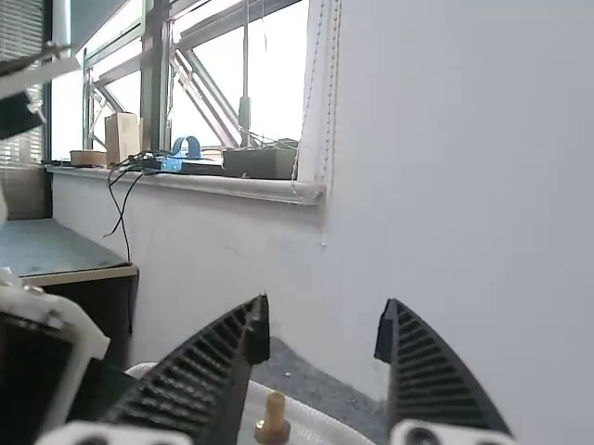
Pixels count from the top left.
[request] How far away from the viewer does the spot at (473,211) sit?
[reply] 47.2 cm.
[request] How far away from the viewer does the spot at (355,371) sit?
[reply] 59.5 cm.
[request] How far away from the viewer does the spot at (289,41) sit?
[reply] 88.6 cm.
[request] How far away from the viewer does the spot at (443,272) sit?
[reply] 49.4 cm.
